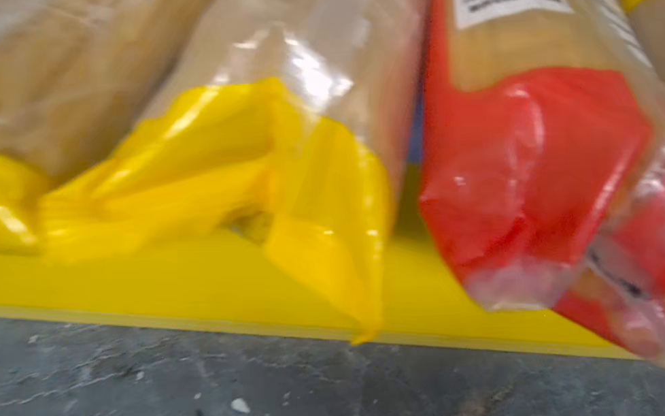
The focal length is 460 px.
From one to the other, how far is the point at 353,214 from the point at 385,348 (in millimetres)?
176

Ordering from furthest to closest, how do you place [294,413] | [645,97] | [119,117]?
1. [294,413]
2. [119,117]
3. [645,97]

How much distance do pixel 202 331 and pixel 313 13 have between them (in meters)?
0.197

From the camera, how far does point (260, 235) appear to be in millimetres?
114

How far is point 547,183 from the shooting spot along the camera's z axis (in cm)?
9.5

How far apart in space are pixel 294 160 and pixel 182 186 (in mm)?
24

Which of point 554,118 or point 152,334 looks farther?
point 152,334

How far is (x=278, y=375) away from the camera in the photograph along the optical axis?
0.246m

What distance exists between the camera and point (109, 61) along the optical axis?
0.392 feet

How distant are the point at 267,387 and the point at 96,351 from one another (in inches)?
3.45

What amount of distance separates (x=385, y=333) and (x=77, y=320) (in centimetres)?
16.0

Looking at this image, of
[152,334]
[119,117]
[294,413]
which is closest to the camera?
[119,117]

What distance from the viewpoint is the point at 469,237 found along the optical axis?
99mm

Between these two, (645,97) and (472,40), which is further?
(472,40)

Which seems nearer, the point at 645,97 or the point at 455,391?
the point at 645,97

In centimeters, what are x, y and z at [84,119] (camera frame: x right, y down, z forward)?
(-5.5, -1.9, 11.0)

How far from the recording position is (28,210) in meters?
0.096

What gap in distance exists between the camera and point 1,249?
0.098m

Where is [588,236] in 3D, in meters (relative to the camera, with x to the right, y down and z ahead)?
(0.053, 0.006, 0.089)

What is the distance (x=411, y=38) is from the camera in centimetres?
13.3

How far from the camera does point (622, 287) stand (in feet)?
0.309

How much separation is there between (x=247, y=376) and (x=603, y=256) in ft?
0.641

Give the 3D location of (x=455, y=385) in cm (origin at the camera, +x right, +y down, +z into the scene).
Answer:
(6.8, 9.0, 24.5)
